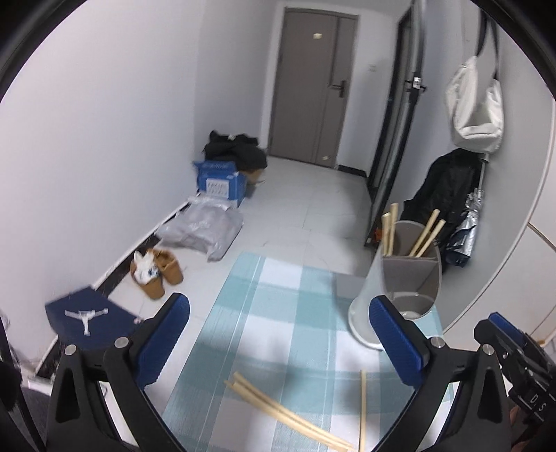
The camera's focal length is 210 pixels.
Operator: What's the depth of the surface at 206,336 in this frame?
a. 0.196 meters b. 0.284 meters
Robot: b.
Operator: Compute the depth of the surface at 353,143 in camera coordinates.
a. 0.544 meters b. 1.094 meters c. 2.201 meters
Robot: c.
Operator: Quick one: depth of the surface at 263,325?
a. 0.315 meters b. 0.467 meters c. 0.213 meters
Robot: a.
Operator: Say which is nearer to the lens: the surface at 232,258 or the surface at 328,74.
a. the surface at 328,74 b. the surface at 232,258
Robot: b.
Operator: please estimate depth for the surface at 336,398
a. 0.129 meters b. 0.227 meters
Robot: b.
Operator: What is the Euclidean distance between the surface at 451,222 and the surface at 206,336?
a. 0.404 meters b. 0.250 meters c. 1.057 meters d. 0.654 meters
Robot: d.
